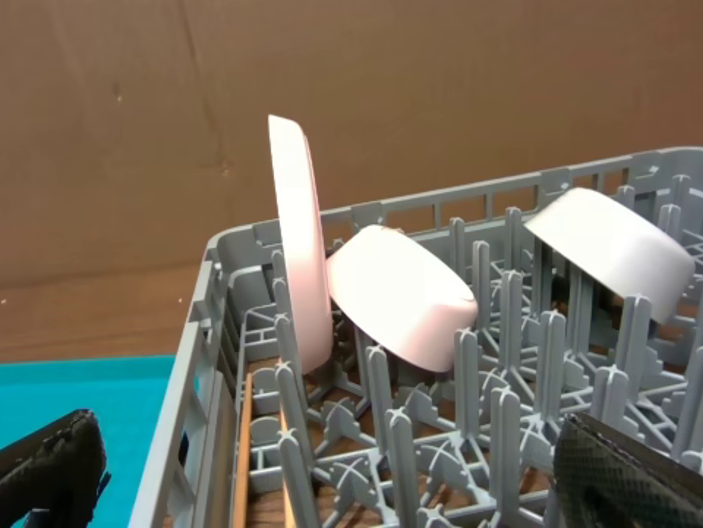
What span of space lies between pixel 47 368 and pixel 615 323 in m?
0.494

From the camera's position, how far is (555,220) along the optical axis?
34.3 centimetres

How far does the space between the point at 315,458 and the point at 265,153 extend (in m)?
0.386

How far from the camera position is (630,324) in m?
0.287

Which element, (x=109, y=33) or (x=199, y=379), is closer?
(x=199, y=379)

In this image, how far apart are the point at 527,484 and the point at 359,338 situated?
0.427ft

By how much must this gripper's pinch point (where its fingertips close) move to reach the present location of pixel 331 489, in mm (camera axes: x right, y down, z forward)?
(-7, 102, 192)

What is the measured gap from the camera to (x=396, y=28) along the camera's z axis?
520 mm

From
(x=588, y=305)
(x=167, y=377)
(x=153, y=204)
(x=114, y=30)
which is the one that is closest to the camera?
(x=588, y=305)

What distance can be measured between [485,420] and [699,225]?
32.1 centimetres

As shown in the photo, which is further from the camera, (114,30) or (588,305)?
(114,30)

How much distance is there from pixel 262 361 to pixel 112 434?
0.132 meters

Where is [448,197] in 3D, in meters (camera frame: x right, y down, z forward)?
(0.093, -0.064, 0.462)

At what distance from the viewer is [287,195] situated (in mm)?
260

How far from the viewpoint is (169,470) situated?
20.3 centimetres

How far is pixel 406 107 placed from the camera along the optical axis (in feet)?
1.826

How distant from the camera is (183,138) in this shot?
0.565 m

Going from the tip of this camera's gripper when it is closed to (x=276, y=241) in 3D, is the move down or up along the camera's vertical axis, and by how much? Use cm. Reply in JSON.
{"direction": "up", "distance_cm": 5.6}

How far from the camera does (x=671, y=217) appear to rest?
385 millimetres

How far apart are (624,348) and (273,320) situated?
0.290m

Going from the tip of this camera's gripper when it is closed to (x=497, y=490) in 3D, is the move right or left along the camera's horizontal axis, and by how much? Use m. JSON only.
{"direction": "right", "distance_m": 0.082}

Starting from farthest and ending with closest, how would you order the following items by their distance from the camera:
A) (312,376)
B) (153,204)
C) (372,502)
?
(153,204)
(312,376)
(372,502)

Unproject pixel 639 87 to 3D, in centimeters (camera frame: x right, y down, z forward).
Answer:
(32.7, -20.1, 55.4)

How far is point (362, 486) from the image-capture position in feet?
0.879

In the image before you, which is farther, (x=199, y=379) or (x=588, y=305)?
(x=588, y=305)

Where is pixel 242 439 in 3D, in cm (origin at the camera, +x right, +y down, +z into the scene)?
(-7.3, 11.6, 31.3)

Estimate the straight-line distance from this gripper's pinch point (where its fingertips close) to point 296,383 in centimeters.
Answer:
18.5
